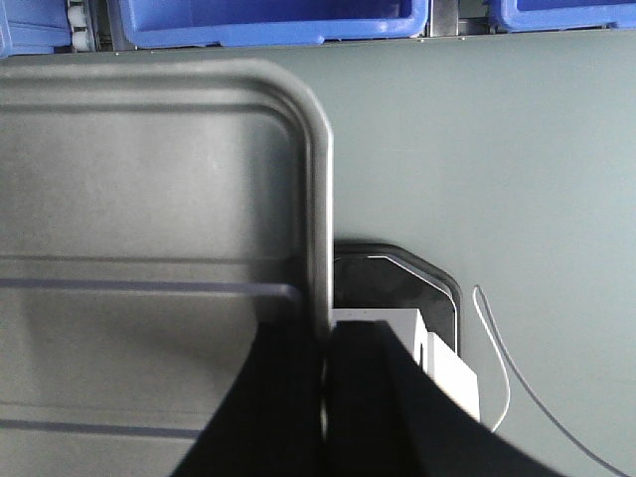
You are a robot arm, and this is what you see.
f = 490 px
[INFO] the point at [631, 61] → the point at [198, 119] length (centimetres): 84.7
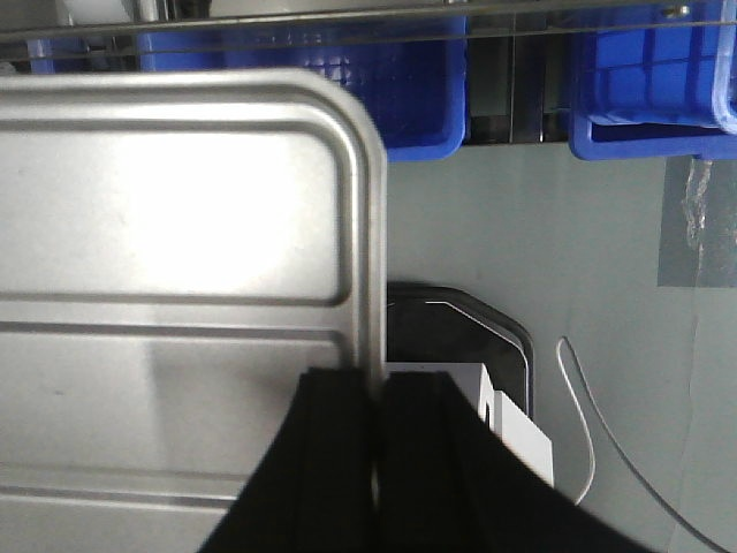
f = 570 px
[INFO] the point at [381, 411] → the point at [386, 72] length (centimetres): 74.7
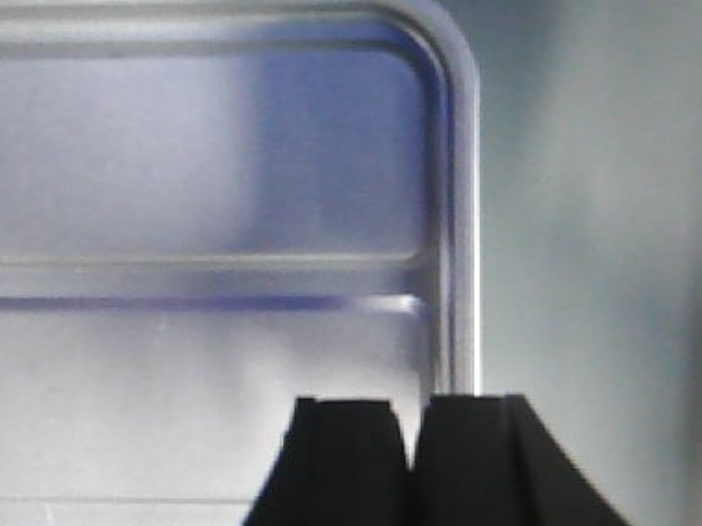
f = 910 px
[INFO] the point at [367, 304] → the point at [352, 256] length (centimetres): 0.8
